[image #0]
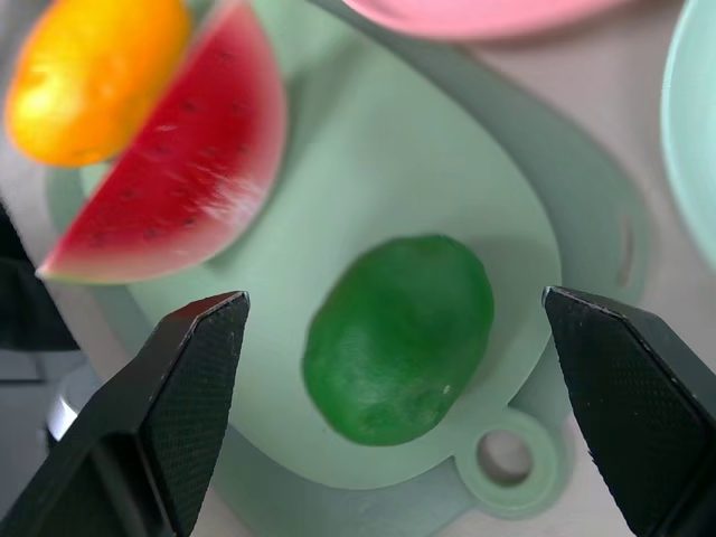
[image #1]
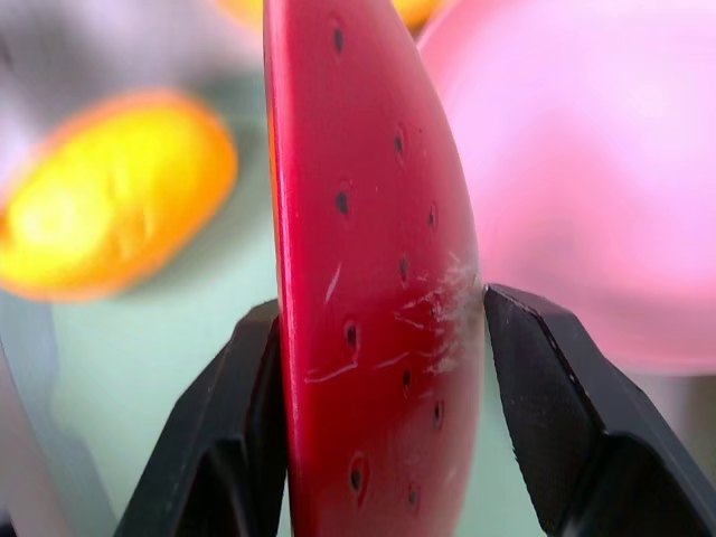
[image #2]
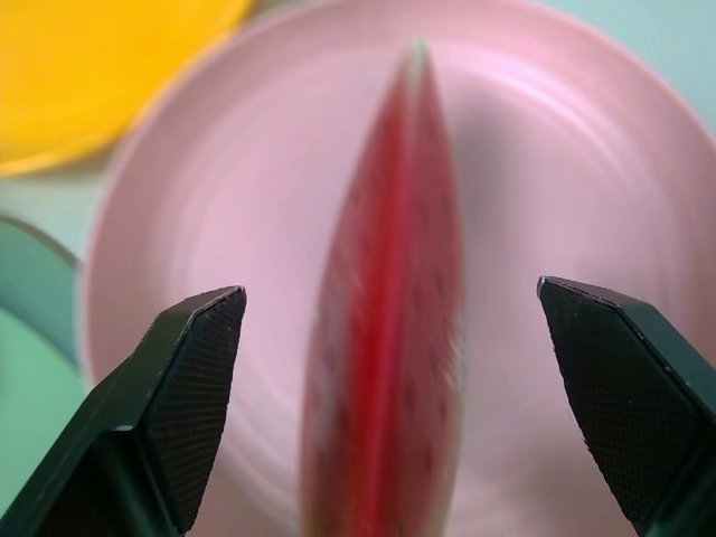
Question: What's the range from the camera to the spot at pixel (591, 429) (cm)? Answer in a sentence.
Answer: The spot at pixel (591, 429) sits about 8.1 centimetres away.

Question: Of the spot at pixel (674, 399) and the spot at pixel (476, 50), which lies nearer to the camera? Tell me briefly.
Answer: Closer: the spot at pixel (674, 399)

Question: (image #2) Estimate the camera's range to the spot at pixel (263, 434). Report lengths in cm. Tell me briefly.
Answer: Close to 13.8 centimetres.

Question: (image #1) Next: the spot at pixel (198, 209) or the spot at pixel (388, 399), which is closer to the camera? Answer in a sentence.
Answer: That would be the spot at pixel (388, 399).

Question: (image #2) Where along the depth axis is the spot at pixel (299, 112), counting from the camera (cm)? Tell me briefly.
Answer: About 16.8 centimetres.

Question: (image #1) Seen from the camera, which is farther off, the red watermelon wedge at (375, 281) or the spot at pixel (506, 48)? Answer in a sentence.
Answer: The more distant is the spot at pixel (506, 48).

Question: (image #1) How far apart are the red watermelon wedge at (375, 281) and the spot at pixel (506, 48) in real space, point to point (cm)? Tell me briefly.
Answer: Looks like 18.1 centimetres.

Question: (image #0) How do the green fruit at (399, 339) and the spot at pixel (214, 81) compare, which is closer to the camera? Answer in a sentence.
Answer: I'd say the green fruit at (399, 339).

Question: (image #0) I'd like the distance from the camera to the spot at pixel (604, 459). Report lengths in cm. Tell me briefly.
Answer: Maybe 7.7 centimetres.

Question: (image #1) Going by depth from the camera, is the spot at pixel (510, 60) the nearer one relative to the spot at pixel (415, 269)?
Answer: No.

